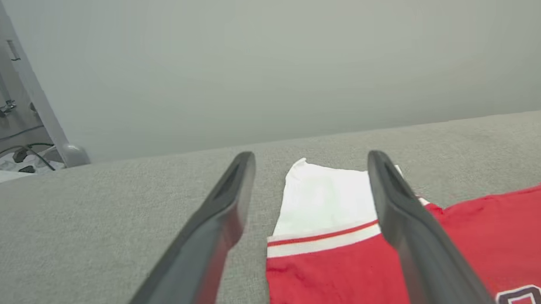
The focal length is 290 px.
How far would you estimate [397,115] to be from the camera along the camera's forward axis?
580 millimetres

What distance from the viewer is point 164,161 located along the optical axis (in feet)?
1.183

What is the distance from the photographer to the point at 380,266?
8.55 inches

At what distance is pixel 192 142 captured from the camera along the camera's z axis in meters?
0.552

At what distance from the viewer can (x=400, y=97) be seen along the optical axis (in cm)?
55.5

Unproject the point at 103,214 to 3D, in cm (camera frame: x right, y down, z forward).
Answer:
(-16.0, 6.0, 29.0)

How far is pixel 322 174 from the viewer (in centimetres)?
31.4

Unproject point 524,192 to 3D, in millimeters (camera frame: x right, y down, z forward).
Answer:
(265, 43, 270)

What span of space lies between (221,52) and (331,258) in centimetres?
35.4

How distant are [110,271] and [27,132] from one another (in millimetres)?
1173

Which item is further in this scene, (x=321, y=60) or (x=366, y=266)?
(x=321, y=60)

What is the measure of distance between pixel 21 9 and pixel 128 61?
145mm

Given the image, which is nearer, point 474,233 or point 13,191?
point 474,233

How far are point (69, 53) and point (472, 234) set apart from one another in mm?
564

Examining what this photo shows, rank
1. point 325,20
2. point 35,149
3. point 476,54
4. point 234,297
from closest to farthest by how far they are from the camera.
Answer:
point 234,297
point 325,20
point 476,54
point 35,149

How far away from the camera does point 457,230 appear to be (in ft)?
0.799

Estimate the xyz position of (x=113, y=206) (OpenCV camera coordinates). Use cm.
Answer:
(-15.5, 5.4, 29.8)

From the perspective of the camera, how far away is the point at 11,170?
2.911 feet

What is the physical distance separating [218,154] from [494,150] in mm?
354

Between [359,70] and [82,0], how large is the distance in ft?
1.428

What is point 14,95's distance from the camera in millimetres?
1350

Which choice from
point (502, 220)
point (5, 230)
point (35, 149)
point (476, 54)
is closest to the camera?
point (502, 220)

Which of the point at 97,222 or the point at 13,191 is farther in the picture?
the point at 13,191
